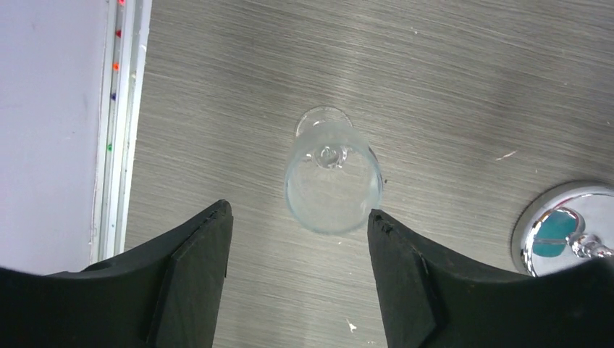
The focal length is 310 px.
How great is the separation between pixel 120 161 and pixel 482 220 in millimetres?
462

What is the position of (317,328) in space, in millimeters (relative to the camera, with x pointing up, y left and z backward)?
(-212, -14, -430)

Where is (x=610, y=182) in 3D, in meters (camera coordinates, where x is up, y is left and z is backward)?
(-0.009, -0.358, -0.365)

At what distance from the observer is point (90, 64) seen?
0.37 metres

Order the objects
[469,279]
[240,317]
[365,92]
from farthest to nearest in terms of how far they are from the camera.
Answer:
[240,317], [365,92], [469,279]

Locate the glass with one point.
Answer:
[334, 184]

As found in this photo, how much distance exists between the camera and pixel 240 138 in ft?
1.20

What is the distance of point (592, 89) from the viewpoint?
340mm

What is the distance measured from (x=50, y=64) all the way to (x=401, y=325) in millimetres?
400

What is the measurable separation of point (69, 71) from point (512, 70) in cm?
48.8

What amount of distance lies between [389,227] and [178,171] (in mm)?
323

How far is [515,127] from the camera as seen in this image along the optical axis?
35.3 centimetres

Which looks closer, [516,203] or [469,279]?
[469,279]

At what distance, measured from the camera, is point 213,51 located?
13.50 inches

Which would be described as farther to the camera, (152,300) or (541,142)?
(541,142)

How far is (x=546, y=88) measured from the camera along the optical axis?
0.34 m

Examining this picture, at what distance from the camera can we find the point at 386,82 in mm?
345

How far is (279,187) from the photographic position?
1.250 ft
